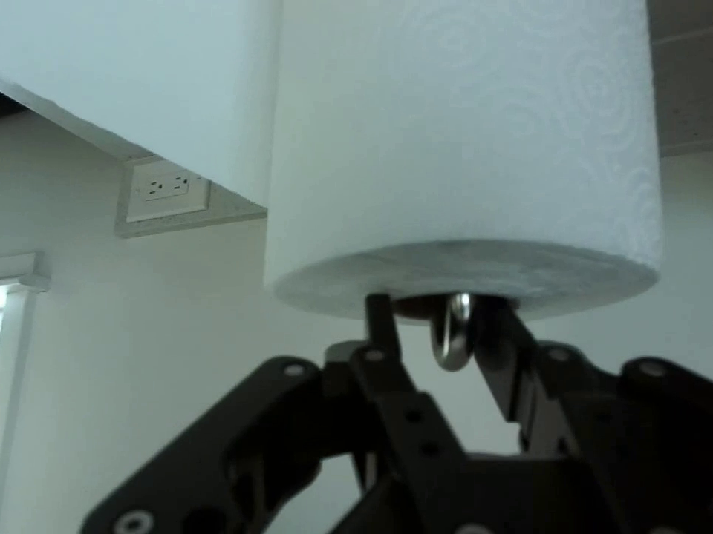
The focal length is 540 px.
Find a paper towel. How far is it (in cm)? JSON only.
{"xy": [465, 149], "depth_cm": 13.0}
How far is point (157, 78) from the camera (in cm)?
21.2
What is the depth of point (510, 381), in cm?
13.9
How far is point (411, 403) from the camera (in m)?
0.101
